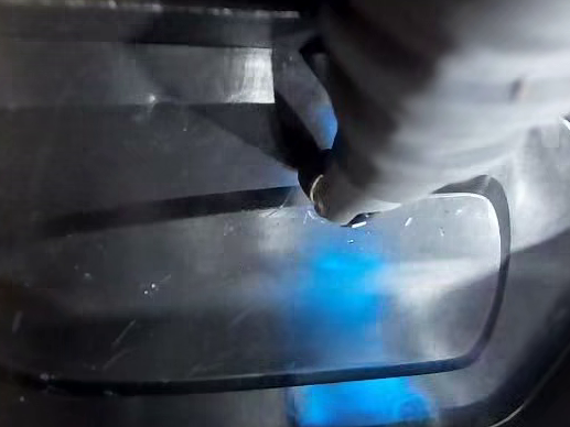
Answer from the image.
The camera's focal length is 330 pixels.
Q: Can you tell how far pixel column 161, row 119 is from the camera in inches?
A: 3.7
Q: Need depth of pixel column 332, row 172 from the camera. Measure in inches.
A: 3.0
Q: Is pixel column 401, row 47 at a shallower depth than pixel column 261, row 76?
A: Yes.
Q: Estimate how far from the lens pixel column 85, row 10 is. Measure in inches.
A: 2.8
